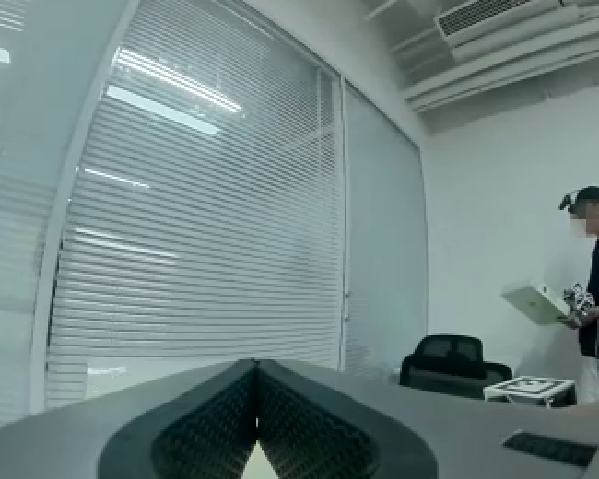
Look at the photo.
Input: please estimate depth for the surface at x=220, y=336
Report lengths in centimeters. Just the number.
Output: 75.2
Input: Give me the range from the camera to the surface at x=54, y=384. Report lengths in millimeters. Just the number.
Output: 431
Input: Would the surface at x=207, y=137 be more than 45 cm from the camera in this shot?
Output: yep
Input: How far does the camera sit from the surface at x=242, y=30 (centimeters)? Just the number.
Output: 91.7
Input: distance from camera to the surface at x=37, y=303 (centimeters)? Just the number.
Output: 42.2
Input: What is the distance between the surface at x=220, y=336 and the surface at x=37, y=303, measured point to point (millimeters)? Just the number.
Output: 480
